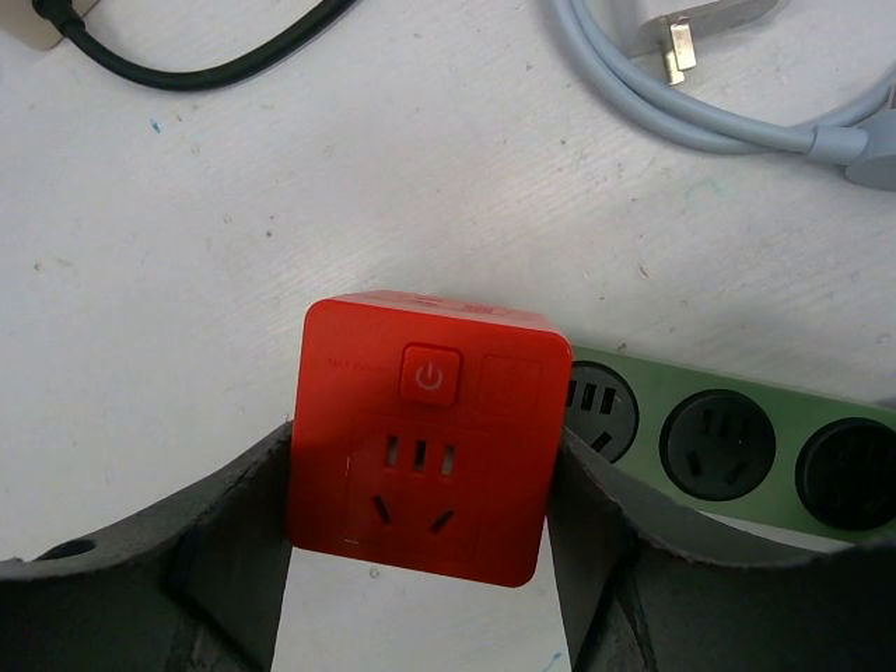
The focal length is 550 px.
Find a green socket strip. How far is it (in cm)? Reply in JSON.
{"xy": [732, 447], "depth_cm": 17.5}
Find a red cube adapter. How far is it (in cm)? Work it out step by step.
Location: (430, 406)
Edge pixels: (296, 412), (555, 455)
Apparent span = √((555 − 296)² + (455 − 412)²) = 263 px
True span ≈ 5.7 cm
Distance = focal length × true span / apparent span = 550 × 5.7 / 263 = 11.9 cm
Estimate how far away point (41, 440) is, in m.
0.230
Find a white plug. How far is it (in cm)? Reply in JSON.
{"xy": [667, 27], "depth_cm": 18.0}
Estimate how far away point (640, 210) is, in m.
0.203
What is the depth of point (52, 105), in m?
0.219
